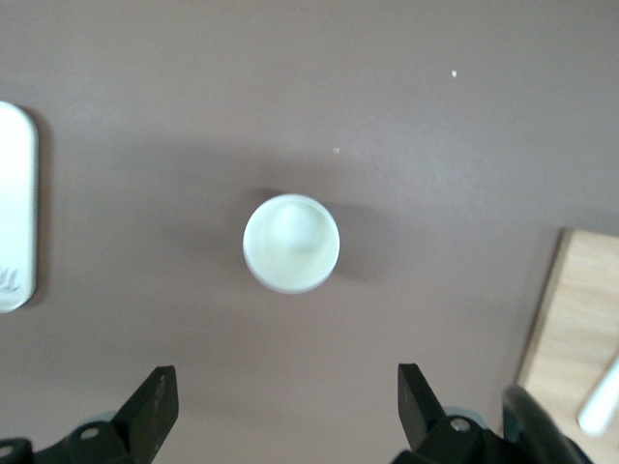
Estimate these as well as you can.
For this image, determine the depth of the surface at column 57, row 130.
Depth: 14.9 in.
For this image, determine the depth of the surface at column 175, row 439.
Depth: 16.7 in.
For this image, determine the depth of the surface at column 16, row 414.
Depth: 17.1 in.
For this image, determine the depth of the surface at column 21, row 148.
Depth: 15.0 in.
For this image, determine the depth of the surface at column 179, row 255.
Depth: 15.3 in.
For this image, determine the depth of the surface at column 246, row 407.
Depth: 16.1 in.
